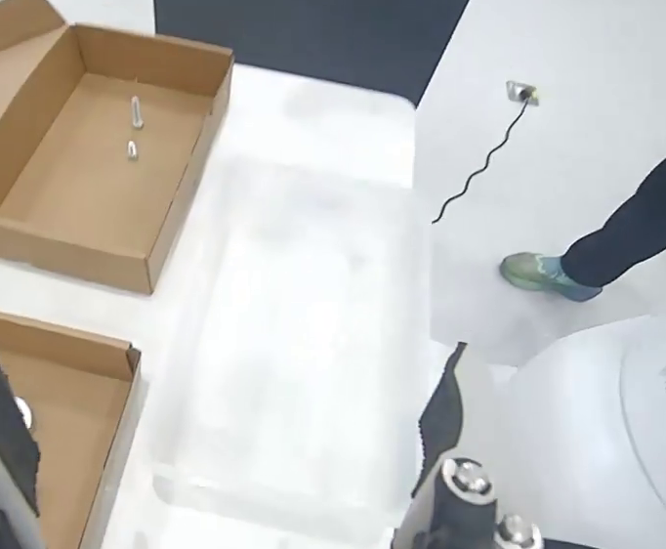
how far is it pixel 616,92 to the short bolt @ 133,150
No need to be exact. 228 centimetres
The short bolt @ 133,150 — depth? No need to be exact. 53 centimetres
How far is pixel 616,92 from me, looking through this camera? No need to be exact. 225 centimetres
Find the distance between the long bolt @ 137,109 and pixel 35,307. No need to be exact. 28 centimetres
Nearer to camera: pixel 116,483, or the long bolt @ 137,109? pixel 116,483
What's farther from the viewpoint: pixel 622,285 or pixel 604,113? pixel 604,113
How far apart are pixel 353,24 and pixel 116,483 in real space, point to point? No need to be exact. 117 centimetres
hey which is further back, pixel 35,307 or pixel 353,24 pixel 353,24
